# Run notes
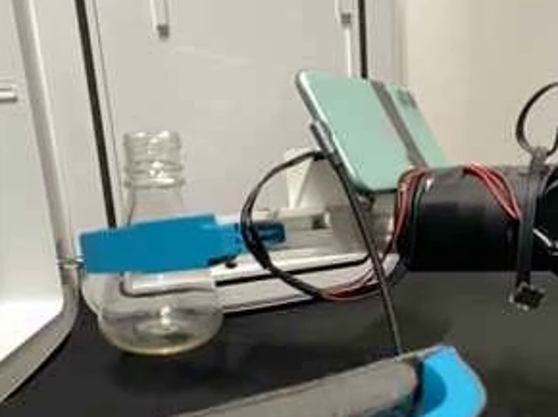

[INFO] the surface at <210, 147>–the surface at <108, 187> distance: 8.1 centimeters
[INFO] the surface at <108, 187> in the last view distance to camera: 64.2 centimeters
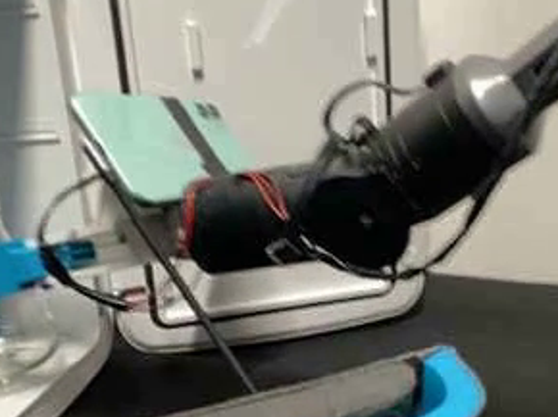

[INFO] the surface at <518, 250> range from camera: 79.5 centimeters
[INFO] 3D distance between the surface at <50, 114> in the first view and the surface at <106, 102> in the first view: 3.9 centimeters
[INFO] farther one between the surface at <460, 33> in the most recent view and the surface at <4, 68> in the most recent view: The surface at <460, 33> in the most recent view
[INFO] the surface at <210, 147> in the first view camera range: 66.0 centimeters
